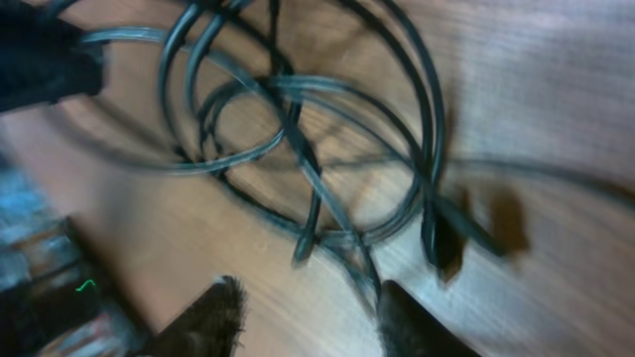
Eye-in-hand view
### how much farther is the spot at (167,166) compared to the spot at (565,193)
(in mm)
196 millimeters.

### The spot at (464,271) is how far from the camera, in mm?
159 millimeters.

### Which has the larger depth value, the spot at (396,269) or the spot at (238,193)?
The spot at (238,193).

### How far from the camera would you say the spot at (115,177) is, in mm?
415 millimeters.

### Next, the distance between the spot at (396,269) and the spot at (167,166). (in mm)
248 millimeters.

